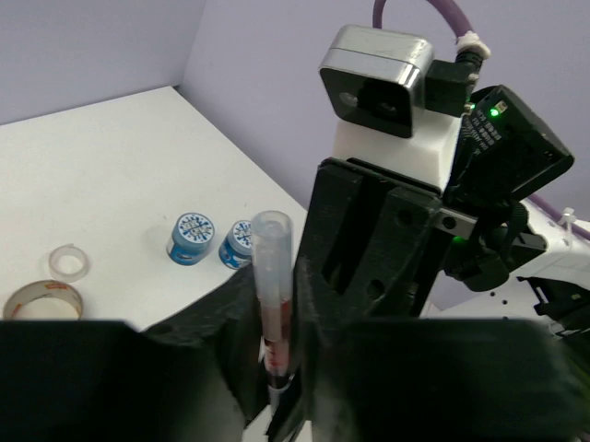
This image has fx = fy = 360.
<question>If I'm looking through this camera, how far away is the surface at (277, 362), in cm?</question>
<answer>about 13.8 cm</answer>
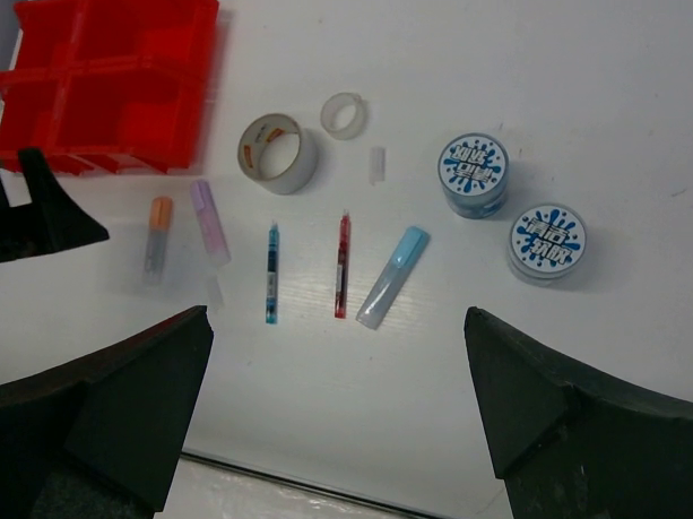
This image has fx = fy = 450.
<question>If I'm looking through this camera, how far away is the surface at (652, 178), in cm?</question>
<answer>about 41.7 cm</answer>
